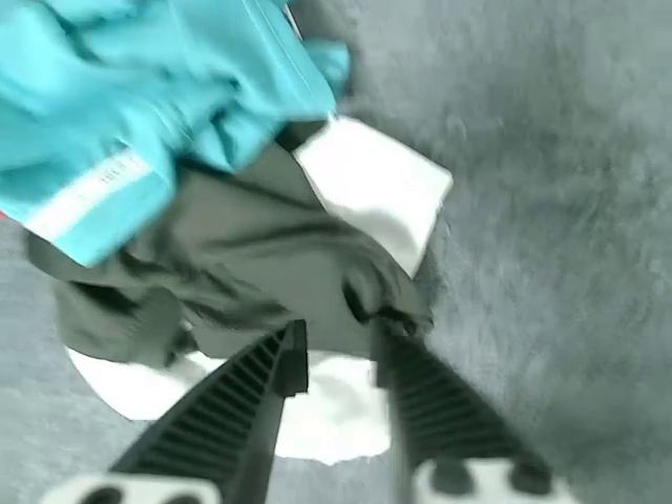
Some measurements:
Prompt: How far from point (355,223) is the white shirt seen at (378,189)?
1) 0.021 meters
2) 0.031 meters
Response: 1)

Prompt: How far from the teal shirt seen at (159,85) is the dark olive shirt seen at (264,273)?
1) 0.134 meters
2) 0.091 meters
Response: 2)

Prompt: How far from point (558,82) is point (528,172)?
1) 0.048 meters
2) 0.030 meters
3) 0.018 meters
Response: 1)

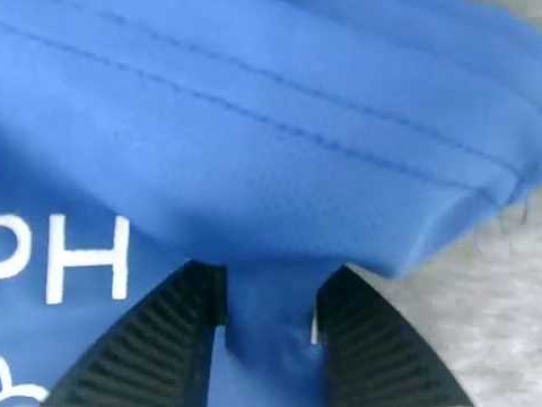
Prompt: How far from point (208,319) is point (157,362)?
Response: 0.019 meters.

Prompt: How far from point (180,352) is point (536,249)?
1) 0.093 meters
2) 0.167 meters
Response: 1)

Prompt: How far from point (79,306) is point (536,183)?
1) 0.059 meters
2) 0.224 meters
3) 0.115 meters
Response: 3)

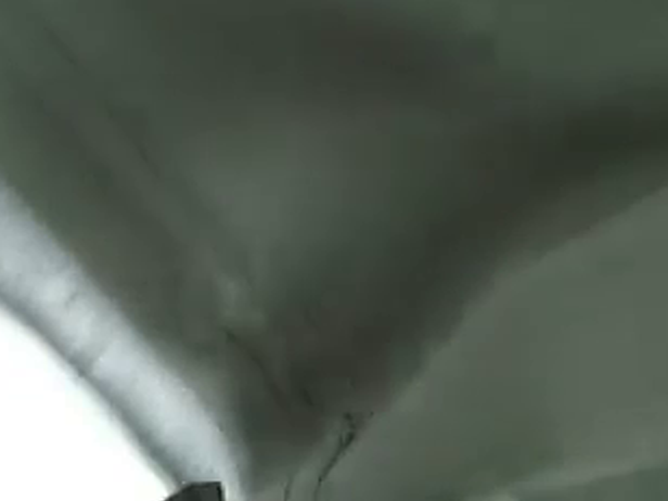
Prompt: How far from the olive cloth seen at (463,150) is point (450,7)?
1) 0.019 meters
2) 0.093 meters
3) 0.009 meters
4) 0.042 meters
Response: 1)

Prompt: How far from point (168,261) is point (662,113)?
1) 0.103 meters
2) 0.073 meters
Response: 2)

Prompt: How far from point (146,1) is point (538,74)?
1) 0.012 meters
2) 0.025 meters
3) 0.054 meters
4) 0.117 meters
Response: 3)

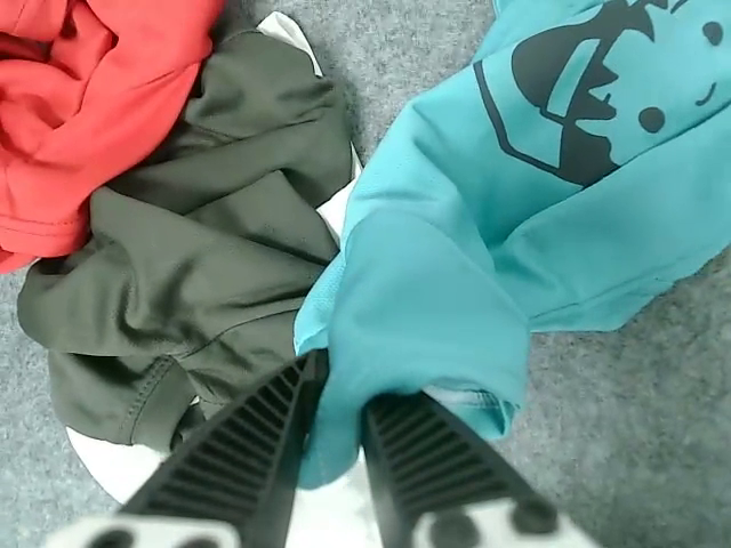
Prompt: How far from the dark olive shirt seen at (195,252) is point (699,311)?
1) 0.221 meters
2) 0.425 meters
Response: 1)

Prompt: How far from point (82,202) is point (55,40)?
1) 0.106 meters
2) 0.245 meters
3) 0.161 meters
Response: 1)

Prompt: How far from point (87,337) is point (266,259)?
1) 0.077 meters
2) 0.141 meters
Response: 1)

